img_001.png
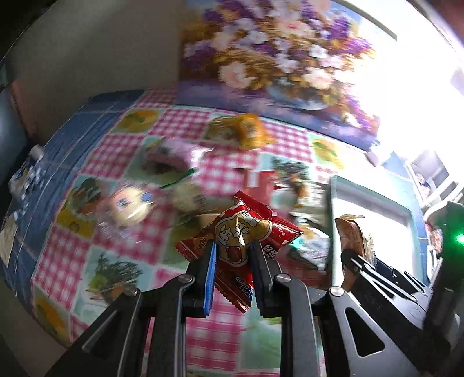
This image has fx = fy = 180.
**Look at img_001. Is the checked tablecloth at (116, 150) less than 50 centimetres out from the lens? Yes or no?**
yes

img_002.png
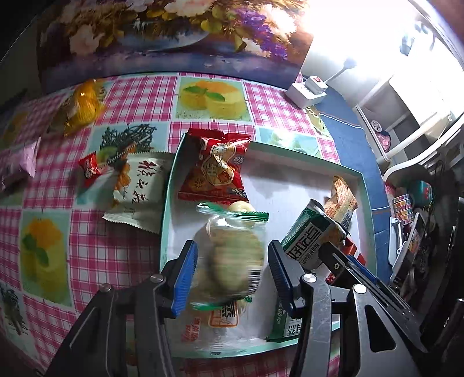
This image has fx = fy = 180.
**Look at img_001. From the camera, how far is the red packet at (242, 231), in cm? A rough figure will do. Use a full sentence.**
Measured from the camera, the red packet at (242, 231) is 12 centimetres away.

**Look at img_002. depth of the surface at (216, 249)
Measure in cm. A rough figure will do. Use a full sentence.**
As far as I can tell, the surface at (216, 249) is 11 centimetres from the camera.

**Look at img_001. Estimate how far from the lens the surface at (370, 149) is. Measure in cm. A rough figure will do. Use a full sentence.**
The estimated depth of the surface at (370, 149) from the camera is 38 centimetres.

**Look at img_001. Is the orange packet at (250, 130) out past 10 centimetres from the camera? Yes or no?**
yes

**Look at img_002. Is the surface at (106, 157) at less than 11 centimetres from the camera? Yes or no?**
no

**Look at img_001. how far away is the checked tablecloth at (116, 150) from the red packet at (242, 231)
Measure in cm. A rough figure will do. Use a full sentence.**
The Euclidean distance from the red packet at (242, 231) to the checked tablecloth at (116, 150) measures 34 centimetres.

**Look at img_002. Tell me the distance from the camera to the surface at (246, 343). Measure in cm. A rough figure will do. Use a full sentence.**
The surface at (246, 343) sits 14 centimetres from the camera.

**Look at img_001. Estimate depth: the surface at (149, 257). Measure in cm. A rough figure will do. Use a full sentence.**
The picture puts the surface at (149, 257) at a depth of 22 centimetres.

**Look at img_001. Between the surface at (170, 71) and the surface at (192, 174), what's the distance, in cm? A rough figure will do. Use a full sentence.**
Measured point to point, the surface at (170, 71) and the surface at (192, 174) are 42 centimetres apart.

